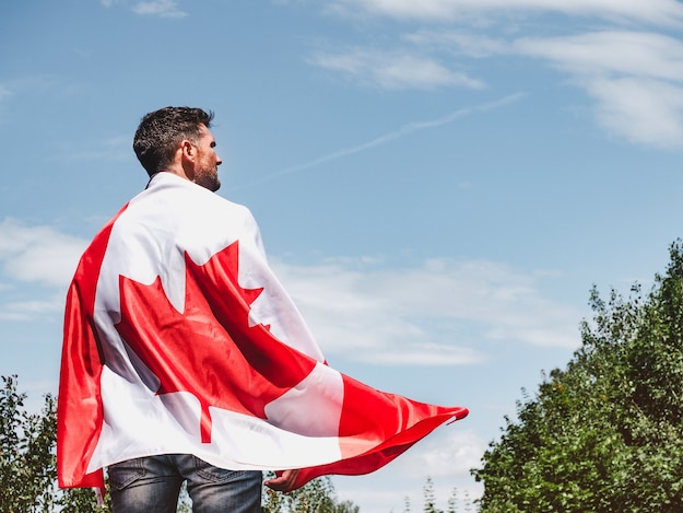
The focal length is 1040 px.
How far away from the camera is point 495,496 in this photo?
108ft

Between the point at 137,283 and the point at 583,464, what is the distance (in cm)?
2616

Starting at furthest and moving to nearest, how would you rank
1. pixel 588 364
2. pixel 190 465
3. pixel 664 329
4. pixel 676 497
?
pixel 588 364 → pixel 664 329 → pixel 676 497 → pixel 190 465

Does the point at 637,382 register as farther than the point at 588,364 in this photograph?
No

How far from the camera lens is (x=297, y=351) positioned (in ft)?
14.0

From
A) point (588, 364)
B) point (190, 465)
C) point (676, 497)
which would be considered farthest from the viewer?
point (588, 364)

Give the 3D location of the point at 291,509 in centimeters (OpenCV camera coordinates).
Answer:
(-103, 517, 2127)

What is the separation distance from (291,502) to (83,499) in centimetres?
594

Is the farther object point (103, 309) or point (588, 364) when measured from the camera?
point (588, 364)

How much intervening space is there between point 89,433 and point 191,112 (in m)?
1.38

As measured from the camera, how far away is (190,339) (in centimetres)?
402

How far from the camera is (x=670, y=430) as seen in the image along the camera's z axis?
3478 cm

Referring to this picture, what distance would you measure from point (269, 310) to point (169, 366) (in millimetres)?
495

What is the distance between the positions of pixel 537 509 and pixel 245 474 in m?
24.0

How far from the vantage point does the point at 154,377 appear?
4.00 m

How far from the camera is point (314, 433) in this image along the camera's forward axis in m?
4.26

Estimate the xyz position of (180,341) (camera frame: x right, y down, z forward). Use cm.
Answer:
(-62, 33, 401)

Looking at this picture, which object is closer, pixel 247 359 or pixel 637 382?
pixel 247 359

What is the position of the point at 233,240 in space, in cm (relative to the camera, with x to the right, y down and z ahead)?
(-44, -7, 419)

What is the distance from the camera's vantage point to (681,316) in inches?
1480

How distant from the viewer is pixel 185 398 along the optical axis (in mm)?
3994

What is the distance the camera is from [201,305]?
13.4 feet

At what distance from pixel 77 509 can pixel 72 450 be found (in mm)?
13091
